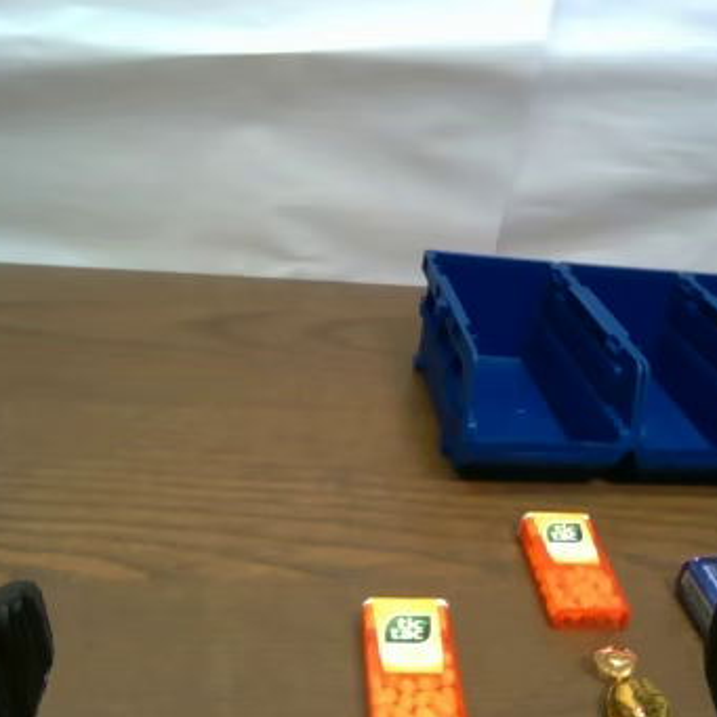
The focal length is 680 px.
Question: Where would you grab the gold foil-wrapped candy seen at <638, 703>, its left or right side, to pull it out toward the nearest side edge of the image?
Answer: right

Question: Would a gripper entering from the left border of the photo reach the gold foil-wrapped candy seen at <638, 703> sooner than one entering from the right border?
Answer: no

